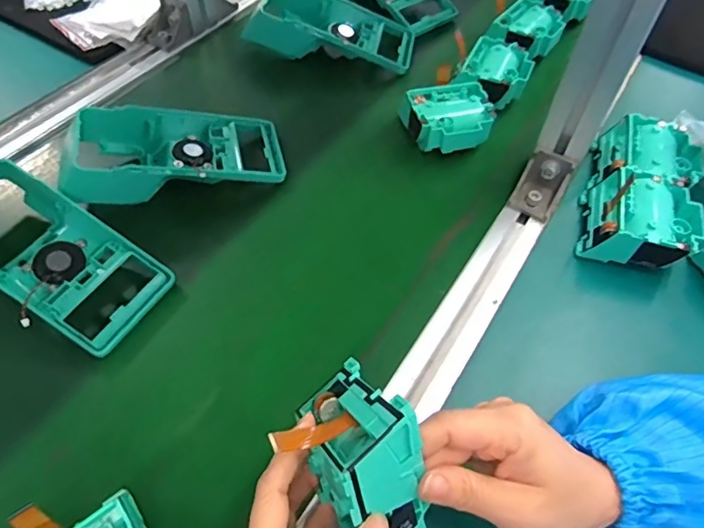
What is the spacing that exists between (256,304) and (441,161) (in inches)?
8.76

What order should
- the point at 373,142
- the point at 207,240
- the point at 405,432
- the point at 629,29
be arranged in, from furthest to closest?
1. the point at 373,142
2. the point at 207,240
3. the point at 629,29
4. the point at 405,432

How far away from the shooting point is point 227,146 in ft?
1.51

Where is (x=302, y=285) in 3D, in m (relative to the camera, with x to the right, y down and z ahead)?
(-0.040, 0.018, 0.408)

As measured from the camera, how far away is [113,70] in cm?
55.0

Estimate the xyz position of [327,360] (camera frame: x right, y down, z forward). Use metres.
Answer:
(-0.018, 0.070, 0.368)

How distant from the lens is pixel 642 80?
1.887 ft

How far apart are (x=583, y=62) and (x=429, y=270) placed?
193mm

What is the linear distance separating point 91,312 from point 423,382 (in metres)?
0.25

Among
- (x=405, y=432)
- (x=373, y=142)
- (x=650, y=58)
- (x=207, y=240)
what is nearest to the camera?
(x=405, y=432)

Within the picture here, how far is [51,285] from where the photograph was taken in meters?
0.37

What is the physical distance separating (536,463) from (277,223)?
0.935ft

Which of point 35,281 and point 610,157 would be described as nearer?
point 35,281

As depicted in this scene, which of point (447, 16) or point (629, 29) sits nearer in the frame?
point (629, 29)

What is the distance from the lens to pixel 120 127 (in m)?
0.46

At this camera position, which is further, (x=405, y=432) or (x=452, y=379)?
(x=452, y=379)

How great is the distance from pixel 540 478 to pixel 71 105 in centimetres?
53.9

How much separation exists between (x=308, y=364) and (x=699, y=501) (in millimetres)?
237

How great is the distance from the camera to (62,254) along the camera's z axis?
384 millimetres

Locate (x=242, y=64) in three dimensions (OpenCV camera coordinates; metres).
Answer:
(-0.130, -0.236, 0.594)

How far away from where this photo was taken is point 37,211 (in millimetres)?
431

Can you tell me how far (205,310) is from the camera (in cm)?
39.6

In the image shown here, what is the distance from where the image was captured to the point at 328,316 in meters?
0.39
